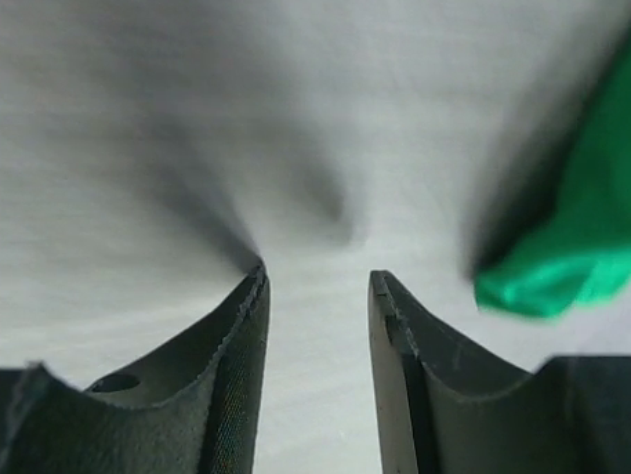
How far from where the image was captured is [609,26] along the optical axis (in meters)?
0.12

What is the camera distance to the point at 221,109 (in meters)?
0.10

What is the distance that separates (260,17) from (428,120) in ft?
0.17

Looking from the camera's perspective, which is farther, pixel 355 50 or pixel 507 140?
pixel 507 140

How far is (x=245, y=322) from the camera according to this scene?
0.11 m

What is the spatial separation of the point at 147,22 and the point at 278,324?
110mm

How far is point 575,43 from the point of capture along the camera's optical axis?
12.5 cm

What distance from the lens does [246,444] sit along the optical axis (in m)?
0.11

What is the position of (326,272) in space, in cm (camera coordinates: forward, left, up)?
(16.2, -0.3, -1.0)

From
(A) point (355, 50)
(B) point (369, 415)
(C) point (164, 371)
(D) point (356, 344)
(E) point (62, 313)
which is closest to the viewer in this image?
(C) point (164, 371)

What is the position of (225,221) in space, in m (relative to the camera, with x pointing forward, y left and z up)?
(0.128, 0.021, 0.004)

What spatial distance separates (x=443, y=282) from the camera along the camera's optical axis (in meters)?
0.20

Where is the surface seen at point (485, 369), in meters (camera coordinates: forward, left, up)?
(0.077, -0.024, -0.019)

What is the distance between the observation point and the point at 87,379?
0.16 m

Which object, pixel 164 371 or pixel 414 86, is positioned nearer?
pixel 164 371

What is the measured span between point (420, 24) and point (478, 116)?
3.7 cm

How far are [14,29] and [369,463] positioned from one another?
1.107ft

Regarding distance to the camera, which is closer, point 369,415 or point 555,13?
point 555,13

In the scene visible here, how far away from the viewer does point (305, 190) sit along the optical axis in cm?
13.0

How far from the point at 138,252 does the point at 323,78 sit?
0.190ft

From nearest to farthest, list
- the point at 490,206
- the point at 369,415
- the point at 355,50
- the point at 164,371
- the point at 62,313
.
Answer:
the point at 164,371 → the point at 355,50 → the point at 62,313 → the point at 490,206 → the point at 369,415

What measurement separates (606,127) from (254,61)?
0.10 meters

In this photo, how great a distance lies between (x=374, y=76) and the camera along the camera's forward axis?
4.36 inches
